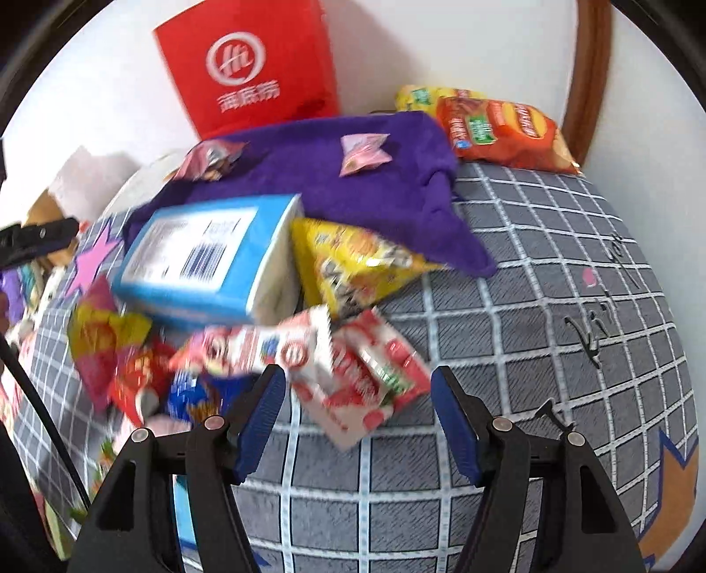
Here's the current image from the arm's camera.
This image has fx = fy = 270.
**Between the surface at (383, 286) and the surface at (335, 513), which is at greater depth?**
The surface at (383, 286).

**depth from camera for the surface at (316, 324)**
Roughly 13.5 centimetres.

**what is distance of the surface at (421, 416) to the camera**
Roughly 14.3 centimetres.

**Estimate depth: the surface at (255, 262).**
Roughly 14.1 centimetres.

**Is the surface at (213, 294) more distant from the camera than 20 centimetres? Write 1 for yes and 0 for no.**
0

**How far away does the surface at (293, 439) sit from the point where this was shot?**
Roughly 14.1 centimetres.

